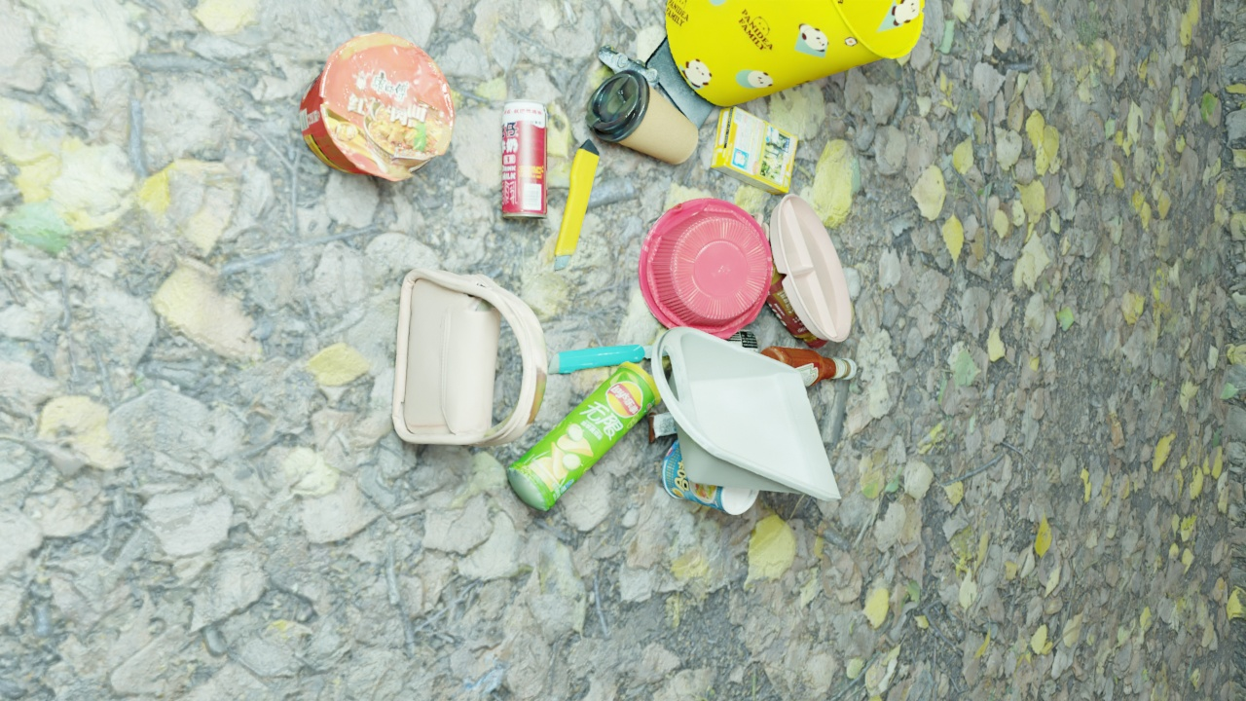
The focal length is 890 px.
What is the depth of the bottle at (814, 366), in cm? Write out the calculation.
Edge pixels: (760, 352), (857, 366)
True size parallel to the image plane ≈ 15.1 cm
Size in pixels = √((857 − 760)² + (366 − 352)²) = 98 px
Depth = focal length × true size ÷ size in pixels = 890 × 15.1 ÷ 98 = 137.1 cm
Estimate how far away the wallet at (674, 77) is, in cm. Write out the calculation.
Edge pixels: (654, 51), (704, 122)
True size parallel to the image plane ≈ 11.8 cm
Size in pixels = √((704 − 654)² + (122 − 51)²) = 87 px
Depth = focal length × true size ÷ size in pixels = 890 × 11.8 ÷ 87 = 120.7 cm
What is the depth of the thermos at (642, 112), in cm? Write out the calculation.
Edge pixels: (598, 87), (684, 162)
True size parallel to the image plane ≈ 14.4 cm
Size in pixels = √((684 − 598)² + (162 − 87)²) = 114 px
Depth = focal length × true size ÷ size in pixels = 890 × 14.4 ÷ 114 = 112.4 cm
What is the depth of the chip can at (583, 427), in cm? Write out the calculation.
Edge pixels: (519, 497), (648, 372)
True size parallel to the image plane ≈ 22.3 cm
Size in pixels = √((648 − 519)² + (497 − 372)²) = 180 px
Depth = focal length × true size ÷ size in pixels = 890 × 22.3 ÷ 180 = 110.3 cm
